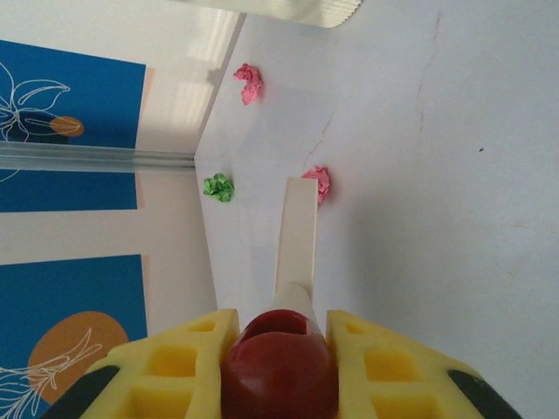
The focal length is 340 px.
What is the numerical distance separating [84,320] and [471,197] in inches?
26.26

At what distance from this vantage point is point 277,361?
68mm

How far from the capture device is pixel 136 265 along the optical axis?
713mm

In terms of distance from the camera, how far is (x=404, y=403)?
0.205 ft

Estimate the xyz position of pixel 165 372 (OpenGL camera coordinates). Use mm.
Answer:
(-25, -37, -77)

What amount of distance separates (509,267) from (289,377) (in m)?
0.180

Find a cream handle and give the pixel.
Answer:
[297,236]

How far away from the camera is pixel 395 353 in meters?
0.074

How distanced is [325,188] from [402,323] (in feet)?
0.440

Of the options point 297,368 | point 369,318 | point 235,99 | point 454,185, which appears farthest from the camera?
point 235,99

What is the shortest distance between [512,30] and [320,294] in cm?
26.8

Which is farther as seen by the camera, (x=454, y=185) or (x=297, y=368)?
(x=454, y=185)

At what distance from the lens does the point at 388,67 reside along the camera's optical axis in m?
0.270

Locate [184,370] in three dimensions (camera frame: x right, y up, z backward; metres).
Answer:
(-0.021, -0.037, -0.078)

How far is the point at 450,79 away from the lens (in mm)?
223

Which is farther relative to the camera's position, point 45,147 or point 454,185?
point 45,147

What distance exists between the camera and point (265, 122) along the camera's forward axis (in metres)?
0.468

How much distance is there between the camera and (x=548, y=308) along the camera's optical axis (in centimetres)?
17.6
